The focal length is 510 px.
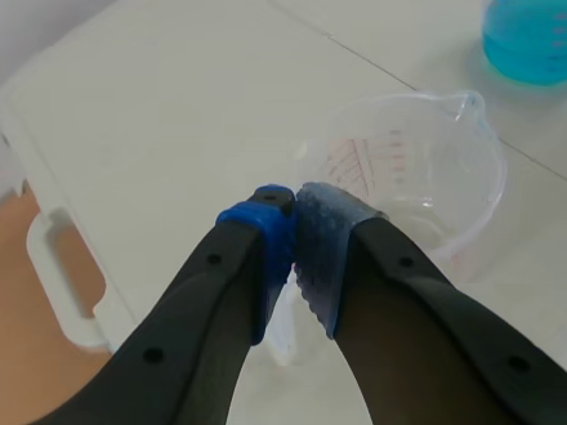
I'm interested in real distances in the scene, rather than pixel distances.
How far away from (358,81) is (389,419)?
332 mm

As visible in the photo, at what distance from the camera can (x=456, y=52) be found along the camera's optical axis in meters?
0.375

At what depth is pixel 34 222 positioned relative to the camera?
15.62 inches

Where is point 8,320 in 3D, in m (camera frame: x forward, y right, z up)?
(0.618, -0.346, -0.136)

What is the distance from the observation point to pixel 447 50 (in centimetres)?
37.8

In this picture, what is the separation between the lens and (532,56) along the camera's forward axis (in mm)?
319

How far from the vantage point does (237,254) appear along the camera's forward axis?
0.292 ft

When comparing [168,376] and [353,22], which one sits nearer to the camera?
[168,376]

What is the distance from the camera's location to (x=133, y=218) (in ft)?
1.199

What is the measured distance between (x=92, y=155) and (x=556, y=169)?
33.8 centimetres

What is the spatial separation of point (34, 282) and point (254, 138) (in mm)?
424

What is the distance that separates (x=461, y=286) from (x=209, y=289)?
0.771ft

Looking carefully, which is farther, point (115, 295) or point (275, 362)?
point (115, 295)

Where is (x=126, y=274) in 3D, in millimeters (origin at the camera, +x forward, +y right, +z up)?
(338, -106, -42)

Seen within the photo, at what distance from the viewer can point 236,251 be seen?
8.9 cm

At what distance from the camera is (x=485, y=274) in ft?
0.935

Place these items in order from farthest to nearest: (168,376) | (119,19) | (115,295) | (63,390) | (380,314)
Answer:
(63,390)
(119,19)
(115,295)
(380,314)
(168,376)

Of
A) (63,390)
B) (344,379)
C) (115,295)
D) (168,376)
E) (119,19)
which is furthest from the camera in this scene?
(63,390)

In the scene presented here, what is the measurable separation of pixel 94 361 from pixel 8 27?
431mm

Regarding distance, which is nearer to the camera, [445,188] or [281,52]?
[445,188]

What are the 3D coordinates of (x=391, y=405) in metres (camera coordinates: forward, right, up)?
(0.082, 0.017, -0.030)

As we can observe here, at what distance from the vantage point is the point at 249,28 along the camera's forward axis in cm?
45.1

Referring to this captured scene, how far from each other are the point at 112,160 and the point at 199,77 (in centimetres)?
10.4
